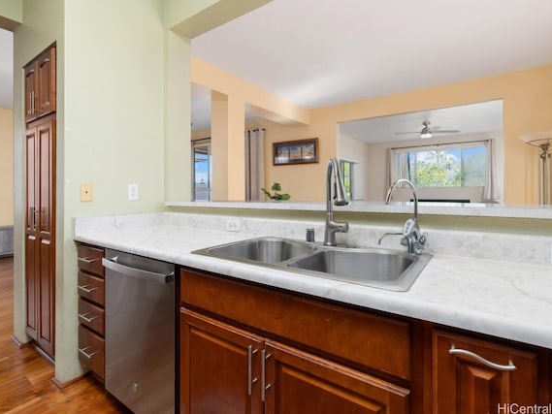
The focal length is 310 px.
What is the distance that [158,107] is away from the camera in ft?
6.82

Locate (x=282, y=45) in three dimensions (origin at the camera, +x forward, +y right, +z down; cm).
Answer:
(291, 6, -154)

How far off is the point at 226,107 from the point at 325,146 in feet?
6.67

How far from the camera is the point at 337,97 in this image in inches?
177

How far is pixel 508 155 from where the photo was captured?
3634 millimetres

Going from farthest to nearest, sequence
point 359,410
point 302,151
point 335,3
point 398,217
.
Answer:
point 302,151, point 335,3, point 398,217, point 359,410

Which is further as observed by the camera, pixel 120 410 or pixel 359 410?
pixel 120 410

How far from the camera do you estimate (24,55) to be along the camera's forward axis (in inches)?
77.2

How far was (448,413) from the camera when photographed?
0.68 m

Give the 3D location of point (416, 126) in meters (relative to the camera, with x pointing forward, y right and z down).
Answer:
(6.33, 2.86, -1.64)

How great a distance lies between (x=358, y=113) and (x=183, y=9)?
331 cm

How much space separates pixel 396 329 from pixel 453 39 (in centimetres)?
308

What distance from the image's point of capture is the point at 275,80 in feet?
12.5

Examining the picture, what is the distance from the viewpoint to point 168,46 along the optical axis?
2087mm

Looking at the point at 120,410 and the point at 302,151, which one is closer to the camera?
the point at 120,410

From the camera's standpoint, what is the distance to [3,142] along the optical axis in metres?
4.80

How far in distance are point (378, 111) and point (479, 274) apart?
13.3ft

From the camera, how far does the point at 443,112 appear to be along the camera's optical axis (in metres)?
5.22

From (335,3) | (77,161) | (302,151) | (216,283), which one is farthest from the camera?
(302,151)

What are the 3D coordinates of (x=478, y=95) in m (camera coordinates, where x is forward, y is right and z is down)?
(3.82, 2.47, -1.36)

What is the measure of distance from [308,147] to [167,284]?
4.32 meters

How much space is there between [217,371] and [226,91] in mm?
3145

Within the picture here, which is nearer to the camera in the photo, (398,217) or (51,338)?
(398,217)
